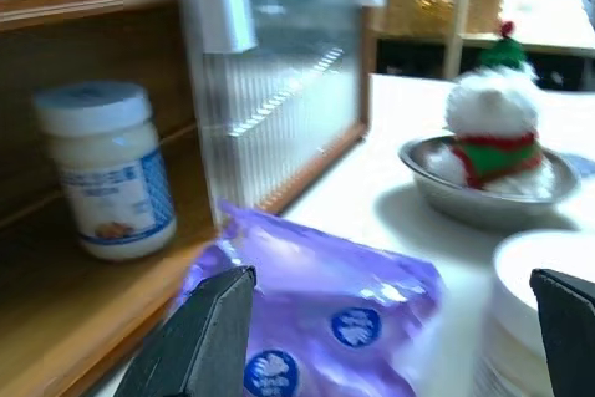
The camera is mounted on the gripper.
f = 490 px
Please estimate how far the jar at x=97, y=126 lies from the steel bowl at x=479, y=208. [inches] Approx. 11.0 in.
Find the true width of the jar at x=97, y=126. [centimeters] Approx. 6.1 cm.
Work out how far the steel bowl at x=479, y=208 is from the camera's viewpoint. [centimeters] Approx. 40.4 cm.
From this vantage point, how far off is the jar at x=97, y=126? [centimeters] Approx. 28.0 cm.
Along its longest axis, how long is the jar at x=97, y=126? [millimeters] Approx. 115 mm.
